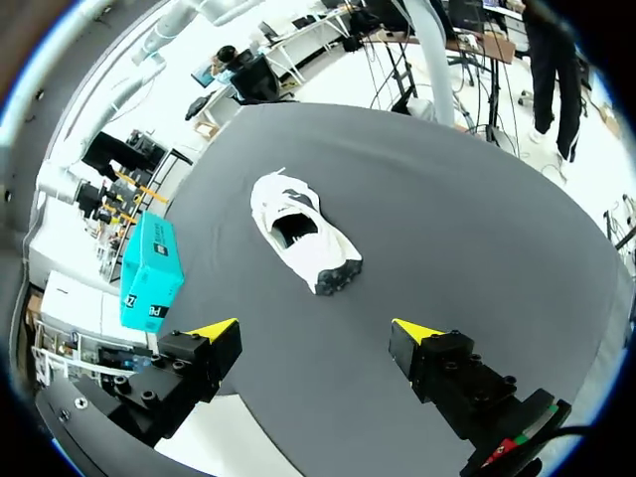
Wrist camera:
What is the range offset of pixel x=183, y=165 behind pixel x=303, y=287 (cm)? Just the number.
231.4

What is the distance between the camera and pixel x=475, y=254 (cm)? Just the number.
23.0

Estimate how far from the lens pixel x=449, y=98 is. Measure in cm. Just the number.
56.2

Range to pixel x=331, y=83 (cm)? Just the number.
205.8

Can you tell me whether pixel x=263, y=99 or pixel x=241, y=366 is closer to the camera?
pixel x=241, y=366

